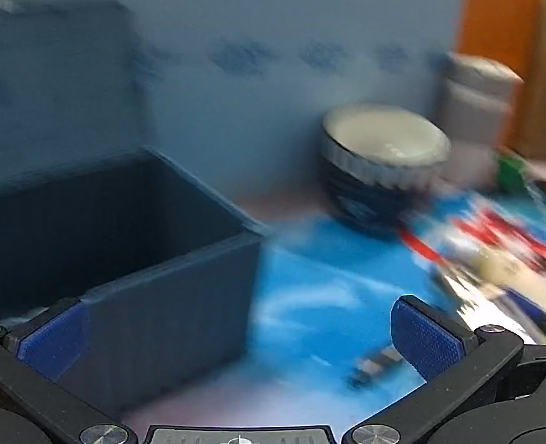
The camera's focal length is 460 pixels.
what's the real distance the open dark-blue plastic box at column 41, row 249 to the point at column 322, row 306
That's roughly 19.1 cm.

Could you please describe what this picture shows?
A blurry view past a gripper's two blue-padded fingers shows an open dark box on the left, a dark-blue and white bowl-like container near the wall, and a cluster of mixed items on a bright blue surface to the right.

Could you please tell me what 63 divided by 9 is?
It is 7.

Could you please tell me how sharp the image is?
Quite blurry in the background.

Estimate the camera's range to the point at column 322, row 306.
Looks like 32.2 cm.

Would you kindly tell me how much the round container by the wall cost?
I'm sorry, but the photo can't show what it cost.

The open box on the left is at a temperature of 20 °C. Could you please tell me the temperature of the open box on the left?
The open box on the left is at 20 °C.

